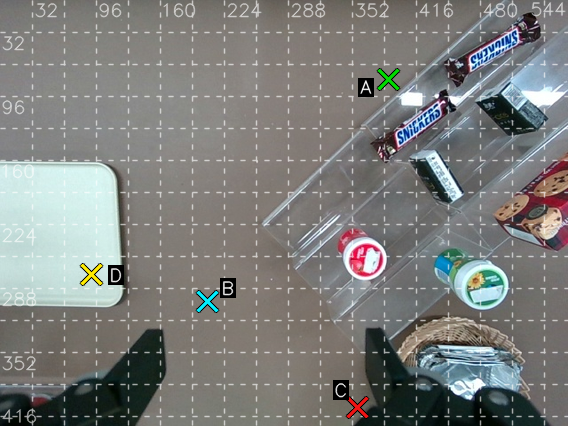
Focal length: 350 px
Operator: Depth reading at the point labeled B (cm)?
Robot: Maybe 62 centimetres.
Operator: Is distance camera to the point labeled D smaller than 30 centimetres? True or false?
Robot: False.
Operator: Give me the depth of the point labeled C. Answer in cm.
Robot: Roughly 66 centimetres from the viewpoint.
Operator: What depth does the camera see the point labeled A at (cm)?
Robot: Looks like 56 centimetres.
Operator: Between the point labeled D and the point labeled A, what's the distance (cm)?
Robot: I'd say 60 centimetres.
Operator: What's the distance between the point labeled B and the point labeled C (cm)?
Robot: I get 34 centimetres.
